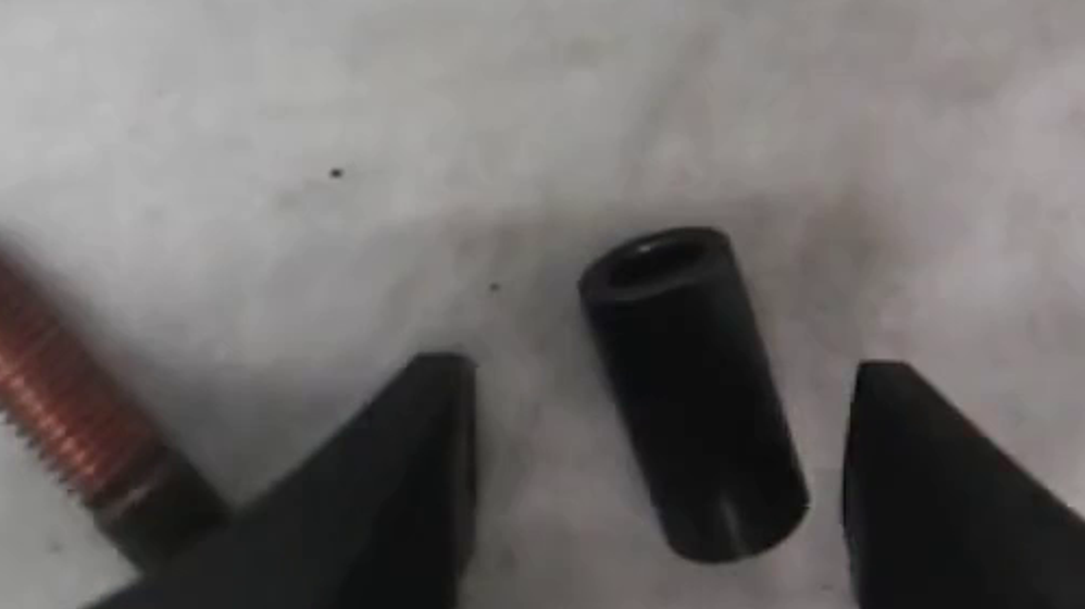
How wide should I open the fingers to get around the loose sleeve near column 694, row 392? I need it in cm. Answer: 1.7 cm
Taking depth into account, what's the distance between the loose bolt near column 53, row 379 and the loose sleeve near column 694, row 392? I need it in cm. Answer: 6.2 cm
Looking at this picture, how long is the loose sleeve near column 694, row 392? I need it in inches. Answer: 1.4 in
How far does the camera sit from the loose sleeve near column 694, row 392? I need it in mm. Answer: 111 mm
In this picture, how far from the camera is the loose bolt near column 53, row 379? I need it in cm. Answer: 10.4 cm
